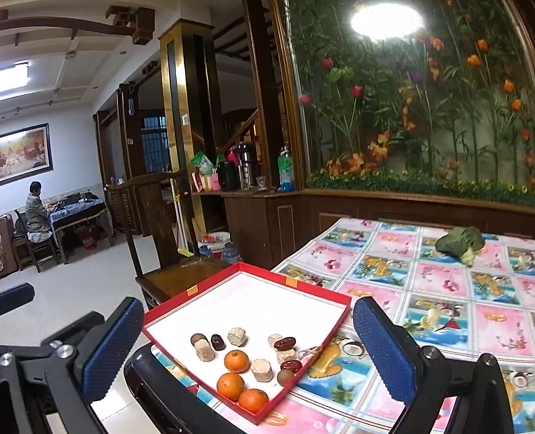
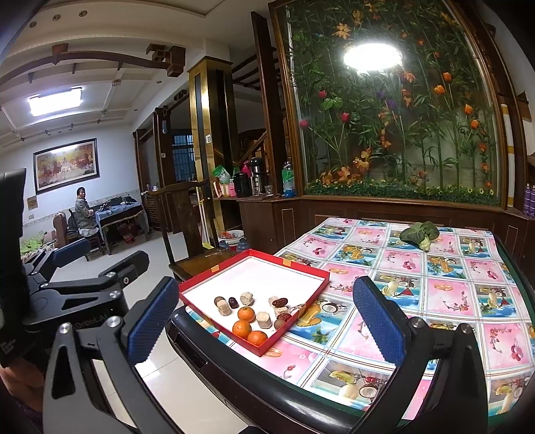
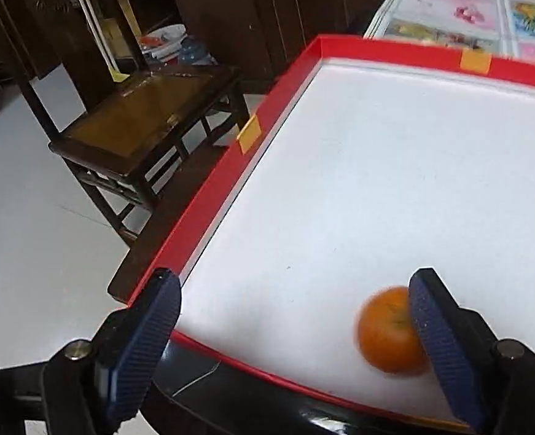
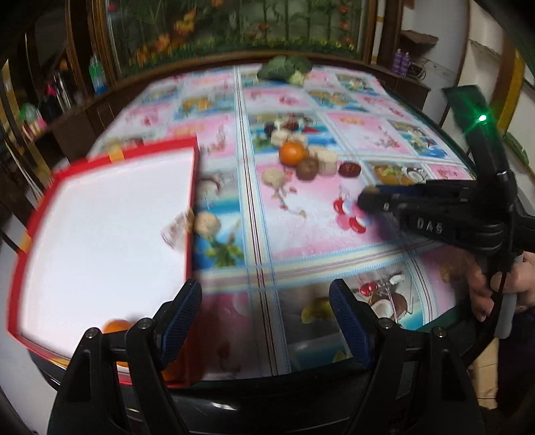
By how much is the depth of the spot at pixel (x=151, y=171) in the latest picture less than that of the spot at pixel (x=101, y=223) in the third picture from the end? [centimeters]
252.4 centimetres
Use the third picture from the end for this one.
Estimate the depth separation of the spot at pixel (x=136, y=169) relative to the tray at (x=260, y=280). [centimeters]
390.0 centimetres
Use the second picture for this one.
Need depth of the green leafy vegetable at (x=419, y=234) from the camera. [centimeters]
52.1 centimetres
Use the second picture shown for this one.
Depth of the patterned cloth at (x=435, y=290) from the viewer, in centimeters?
32.8 centimetres
